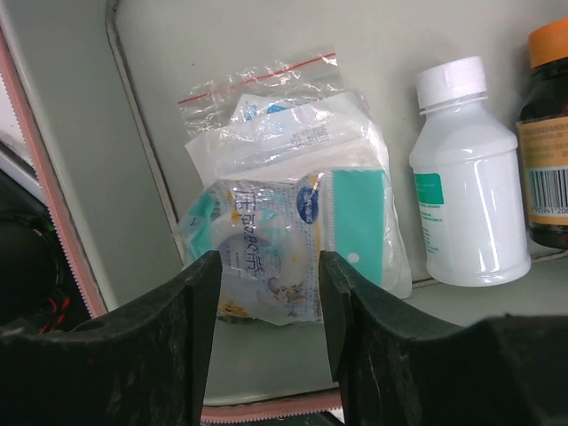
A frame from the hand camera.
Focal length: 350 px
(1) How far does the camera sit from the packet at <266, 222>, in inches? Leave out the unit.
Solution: 6.0
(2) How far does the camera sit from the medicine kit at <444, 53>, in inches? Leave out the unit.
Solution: 7.0
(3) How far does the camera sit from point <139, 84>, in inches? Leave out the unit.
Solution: 7.8
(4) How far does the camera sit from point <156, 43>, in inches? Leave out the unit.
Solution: 7.6
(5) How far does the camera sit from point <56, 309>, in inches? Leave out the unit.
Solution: 9.0
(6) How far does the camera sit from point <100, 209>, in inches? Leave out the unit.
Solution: 6.0
